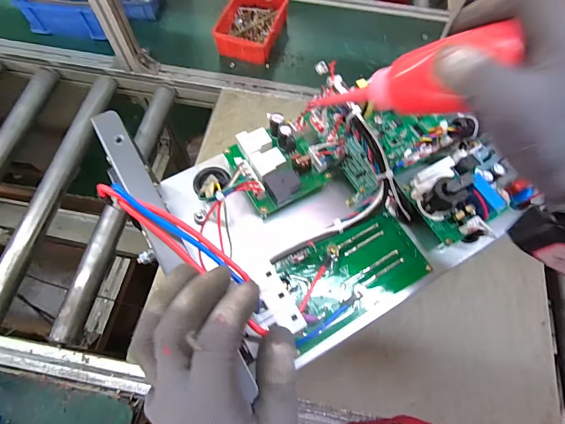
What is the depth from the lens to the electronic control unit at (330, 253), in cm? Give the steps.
Opposite edges: (111, 186), (507, 174)
Actual span across the line of sight ≈ 37.2 cm
Apparent span = √((507 − 111)² + (186 − 174)²) = 396 px
Focal length ≈ 350 px
Depth = focal length × actual span ÷ apparent span = 350 × 37.2 ÷ 396 = 32.9 cm
